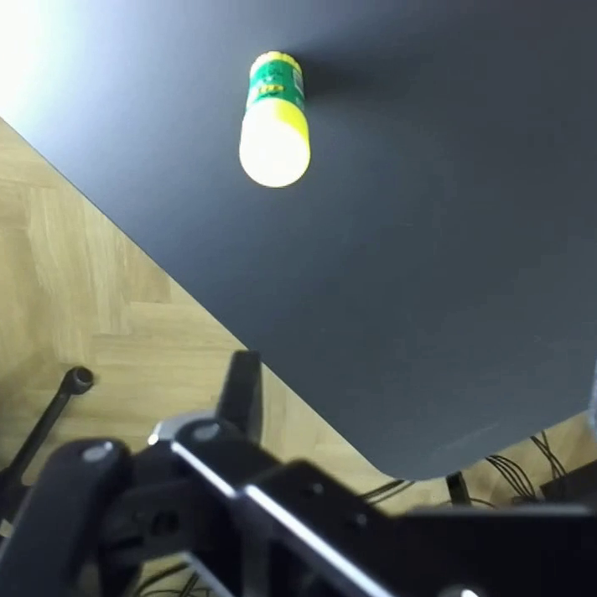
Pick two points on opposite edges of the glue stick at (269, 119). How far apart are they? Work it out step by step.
Physical span ≈ 2.8 cm
Endpoints: (243, 119), (306, 119)
Apparent span = 306 - 243 = 63 px
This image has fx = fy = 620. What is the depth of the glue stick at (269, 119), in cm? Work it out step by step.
Depth = focal length * physical span / apparent span = 620 * 2.8 / 63 = 27.6 cm
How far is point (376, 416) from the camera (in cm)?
53.5
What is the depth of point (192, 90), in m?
0.362
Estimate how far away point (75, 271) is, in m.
1.303
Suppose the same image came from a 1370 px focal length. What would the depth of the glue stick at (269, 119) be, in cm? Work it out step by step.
Depth = focal length * physical span / apparent span = 1370 * 2.8 / 63 = 60.9 cm
